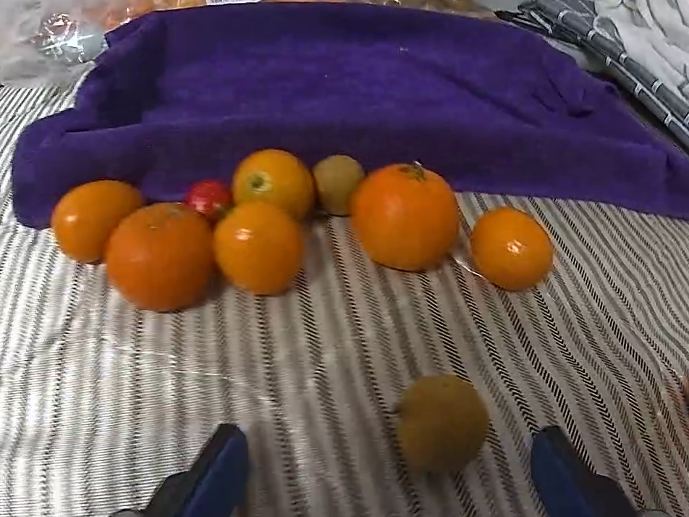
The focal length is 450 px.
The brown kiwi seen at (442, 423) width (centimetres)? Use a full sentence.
The real-world width of the brown kiwi seen at (442, 423) is close to 2.8 cm.
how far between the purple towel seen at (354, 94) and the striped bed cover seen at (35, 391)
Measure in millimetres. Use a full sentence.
The estimated distance from the striped bed cover seen at (35, 391) to the purple towel seen at (354, 94) is 235 mm.
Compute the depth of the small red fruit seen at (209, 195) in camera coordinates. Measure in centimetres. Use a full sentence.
The depth of the small red fruit seen at (209, 195) is 15.9 cm.
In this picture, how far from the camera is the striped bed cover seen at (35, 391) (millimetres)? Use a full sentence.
Along the camera's viewing axis, the striped bed cover seen at (35, 391) is 118 mm out.
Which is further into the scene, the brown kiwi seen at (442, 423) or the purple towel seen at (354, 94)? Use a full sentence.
Depth comparison of the brown kiwi seen at (442, 423) and the purple towel seen at (354, 94): the farther is the purple towel.
